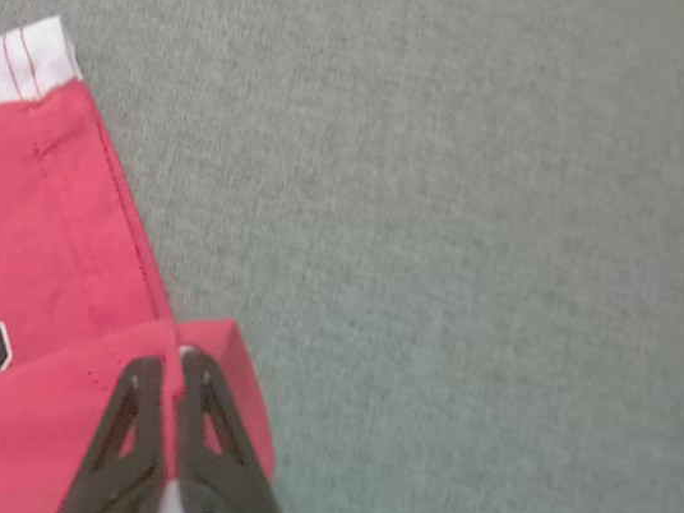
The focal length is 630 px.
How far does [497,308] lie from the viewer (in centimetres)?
19.6

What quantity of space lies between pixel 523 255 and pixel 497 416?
0.047 meters

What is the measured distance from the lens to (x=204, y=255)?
175 mm

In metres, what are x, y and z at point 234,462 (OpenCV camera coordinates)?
(-0.013, 0.027, 0.079)

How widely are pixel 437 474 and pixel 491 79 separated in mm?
121

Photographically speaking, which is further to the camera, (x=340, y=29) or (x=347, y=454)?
(x=340, y=29)

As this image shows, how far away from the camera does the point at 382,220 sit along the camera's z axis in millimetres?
193

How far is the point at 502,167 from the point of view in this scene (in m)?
0.209

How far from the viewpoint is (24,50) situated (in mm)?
176

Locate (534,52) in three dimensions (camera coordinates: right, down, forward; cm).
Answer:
(5.7, -6.3, 22.8)

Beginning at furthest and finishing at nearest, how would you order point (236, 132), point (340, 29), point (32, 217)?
point (340, 29)
point (236, 132)
point (32, 217)

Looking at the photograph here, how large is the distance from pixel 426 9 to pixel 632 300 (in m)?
0.108

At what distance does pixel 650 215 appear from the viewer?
0.720 feet

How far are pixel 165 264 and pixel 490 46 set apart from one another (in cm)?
12.5

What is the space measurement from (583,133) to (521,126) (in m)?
0.020

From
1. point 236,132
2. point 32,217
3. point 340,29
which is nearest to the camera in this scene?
point 32,217

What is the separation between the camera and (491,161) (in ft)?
0.685

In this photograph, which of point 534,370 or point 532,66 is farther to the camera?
point 532,66

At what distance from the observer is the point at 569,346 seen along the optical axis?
20.0 cm

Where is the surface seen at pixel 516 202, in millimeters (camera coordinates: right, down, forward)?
(49, -15, 207)

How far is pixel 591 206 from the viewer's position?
21.4 centimetres

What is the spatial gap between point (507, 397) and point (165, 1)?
15.4cm

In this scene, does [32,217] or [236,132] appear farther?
[236,132]
